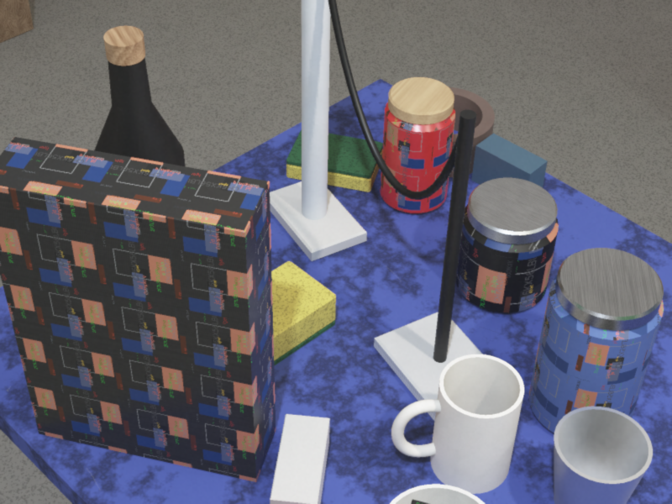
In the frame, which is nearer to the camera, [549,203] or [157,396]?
[157,396]

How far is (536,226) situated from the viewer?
3.369 ft

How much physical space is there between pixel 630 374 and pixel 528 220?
18.1cm

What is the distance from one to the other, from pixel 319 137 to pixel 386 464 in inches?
12.72

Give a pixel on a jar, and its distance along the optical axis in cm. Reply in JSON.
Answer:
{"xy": [506, 244], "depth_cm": 103.1}

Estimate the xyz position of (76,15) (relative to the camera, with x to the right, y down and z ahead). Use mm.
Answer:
(-607, -552, 2687)

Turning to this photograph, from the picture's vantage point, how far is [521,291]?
41.89 inches

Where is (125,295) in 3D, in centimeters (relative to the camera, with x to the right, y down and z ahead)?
(-15.1, 3.1, 82.7)

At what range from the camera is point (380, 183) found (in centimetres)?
120.2

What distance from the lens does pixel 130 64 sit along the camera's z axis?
0.878 metres

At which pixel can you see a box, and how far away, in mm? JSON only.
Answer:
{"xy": [141, 304], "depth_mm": 829}

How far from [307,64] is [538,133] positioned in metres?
1.407

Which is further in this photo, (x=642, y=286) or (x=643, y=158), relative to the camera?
(x=643, y=158)

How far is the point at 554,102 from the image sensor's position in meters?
2.460

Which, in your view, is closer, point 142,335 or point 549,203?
point 142,335

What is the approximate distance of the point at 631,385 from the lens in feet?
3.050

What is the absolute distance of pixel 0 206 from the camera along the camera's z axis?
799mm

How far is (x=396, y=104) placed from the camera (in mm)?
1118

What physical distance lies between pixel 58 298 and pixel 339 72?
174.7cm
